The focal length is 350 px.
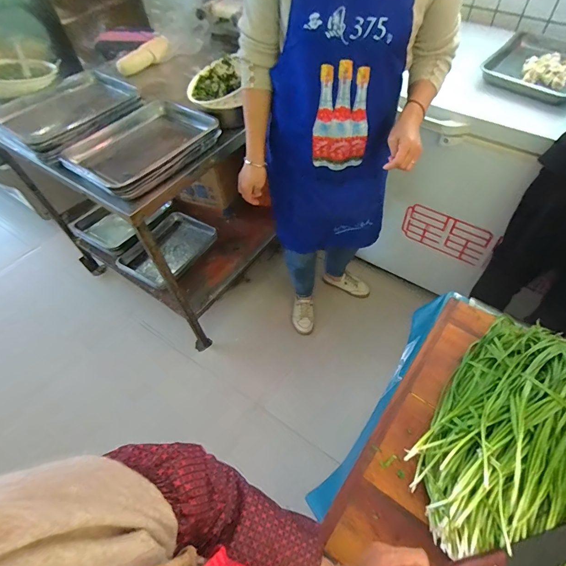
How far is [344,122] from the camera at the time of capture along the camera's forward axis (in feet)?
2.712

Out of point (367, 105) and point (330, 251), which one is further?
point (330, 251)

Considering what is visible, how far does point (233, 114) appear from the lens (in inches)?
42.97

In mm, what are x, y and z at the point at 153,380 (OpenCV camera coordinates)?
(-581, 448, 1609)

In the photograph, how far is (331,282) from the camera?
161.7 centimetres

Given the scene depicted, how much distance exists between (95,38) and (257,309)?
6.317 ft

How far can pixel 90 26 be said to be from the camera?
7.278 feet

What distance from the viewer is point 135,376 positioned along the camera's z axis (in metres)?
1.635

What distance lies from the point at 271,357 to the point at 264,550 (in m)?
1.318

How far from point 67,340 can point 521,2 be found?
2.579 metres

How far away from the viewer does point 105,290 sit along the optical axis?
1912 millimetres

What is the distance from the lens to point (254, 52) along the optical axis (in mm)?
825

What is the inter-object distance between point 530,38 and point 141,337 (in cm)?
191.8

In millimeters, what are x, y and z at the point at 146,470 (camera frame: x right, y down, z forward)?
(-125, 174, 326)

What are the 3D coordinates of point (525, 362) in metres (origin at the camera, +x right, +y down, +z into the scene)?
(0.407, 0.134, 0.551)

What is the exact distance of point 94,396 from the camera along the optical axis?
1.615 m

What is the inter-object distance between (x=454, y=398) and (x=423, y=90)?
683mm

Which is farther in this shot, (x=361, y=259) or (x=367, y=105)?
(x=361, y=259)

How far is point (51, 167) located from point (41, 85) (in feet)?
1.266

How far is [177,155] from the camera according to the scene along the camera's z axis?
1.034m

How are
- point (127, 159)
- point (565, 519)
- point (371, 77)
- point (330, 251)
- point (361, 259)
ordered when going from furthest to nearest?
point (361, 259)
point (330, 251)
point (127, 159)
point (371, 77)
point (565, 519)

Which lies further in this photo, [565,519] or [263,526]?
[565,519]

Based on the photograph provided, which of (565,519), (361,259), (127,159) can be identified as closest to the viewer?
(565,519)
